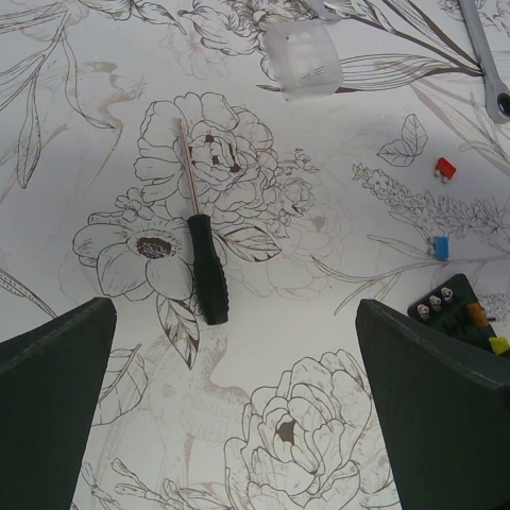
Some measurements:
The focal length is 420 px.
Q: does the tool need to go right to center on the black-handled screwdriver @ x=209, y=276
Answer yes or no.
A: no
Q: Which lies nearer to the arm's fingertips, the red fuse @ x=445, y=170 or the thin yellow fuse @ x=499, y=344?
A: the thin yellow fuse
Q: Left/right offset of the blue fuse @ x=441, y=243 with respect to the end effector?
A: 181 mm right
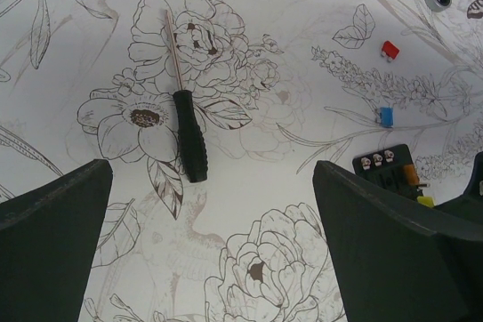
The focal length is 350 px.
Q: does the tool need to go right to center on the red fuse @ x=390, y=52
Answer yes or no.
A: yes
Q: Which lies nearer to the arm's fingertips, the blue fuse @ x=386, y=112 or the black-handled screwdriver @ x=190, y=137?
A: the black-handled screwdriver
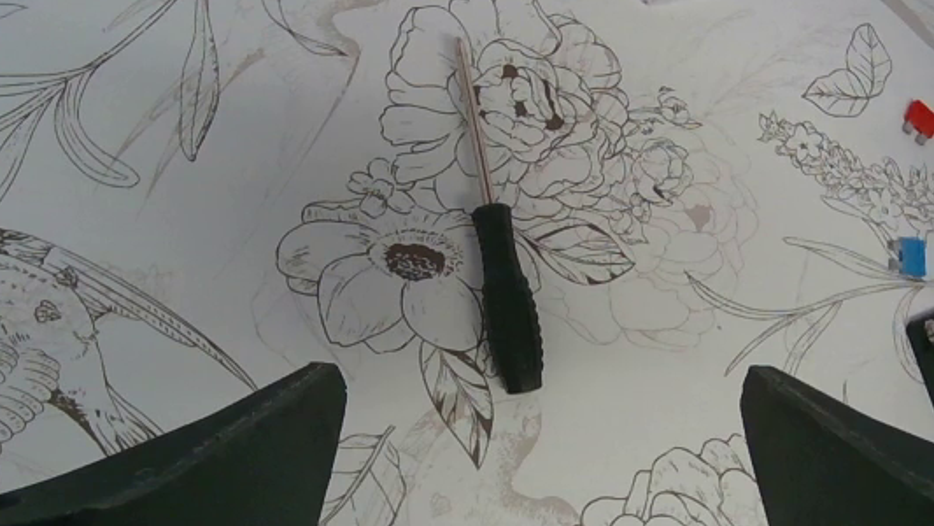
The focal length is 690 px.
Q: does the tool need to go right to center on the blue fuse @ x=908, y=249
Answer yes or no.
A: yes
Q: Which lies nearer to the arm's fingertips, the black-handled screwdriver @ x=510, y=319 or the red fuse @ x=924, y=121?
A: the black-handled screwdriver
